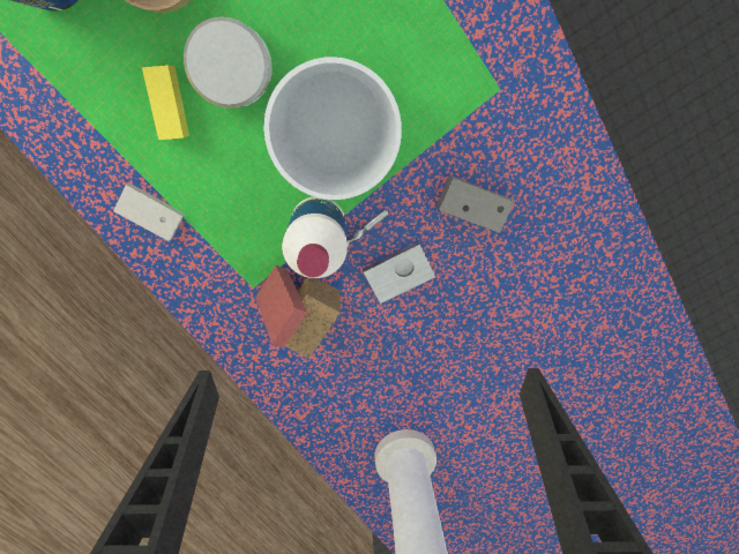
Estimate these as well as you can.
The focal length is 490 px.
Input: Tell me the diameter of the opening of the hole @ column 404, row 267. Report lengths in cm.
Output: 2.5 cm.
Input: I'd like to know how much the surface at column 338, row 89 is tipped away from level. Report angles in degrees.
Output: 0 deg.
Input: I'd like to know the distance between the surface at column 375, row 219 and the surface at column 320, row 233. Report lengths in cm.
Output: 12.6 cm.
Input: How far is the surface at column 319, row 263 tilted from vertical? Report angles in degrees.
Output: 90 deg.
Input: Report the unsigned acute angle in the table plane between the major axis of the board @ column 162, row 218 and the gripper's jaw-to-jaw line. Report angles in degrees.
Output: 33 deg.
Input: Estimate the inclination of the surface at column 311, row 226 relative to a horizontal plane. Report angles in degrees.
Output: 55 deg.
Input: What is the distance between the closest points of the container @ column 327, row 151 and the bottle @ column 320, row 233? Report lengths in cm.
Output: 2.1 cm.
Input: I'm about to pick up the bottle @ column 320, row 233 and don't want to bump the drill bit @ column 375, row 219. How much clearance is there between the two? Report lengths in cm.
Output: 0.5 cm.
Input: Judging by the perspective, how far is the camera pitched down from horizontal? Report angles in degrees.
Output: 68 deg.
